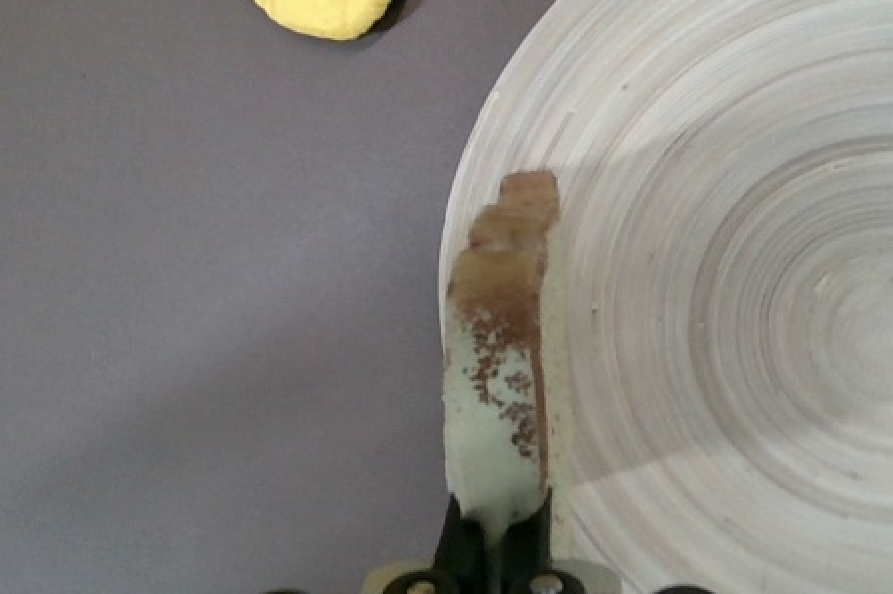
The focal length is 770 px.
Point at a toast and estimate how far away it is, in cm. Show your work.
Pixel: (501, 365)
Endpoints: (444, 356), (540, 360)
Apparent size = √((540 − 444)² + (360 − 356)²) = 96 px
Real size ≈ 1.7 cm
Distance from the camera = focal length × real size / apparent size = 770 × 1.7 / 96 = 13.6 cm
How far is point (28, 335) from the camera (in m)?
0.406
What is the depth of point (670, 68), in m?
0.247
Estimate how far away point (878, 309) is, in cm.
25.4
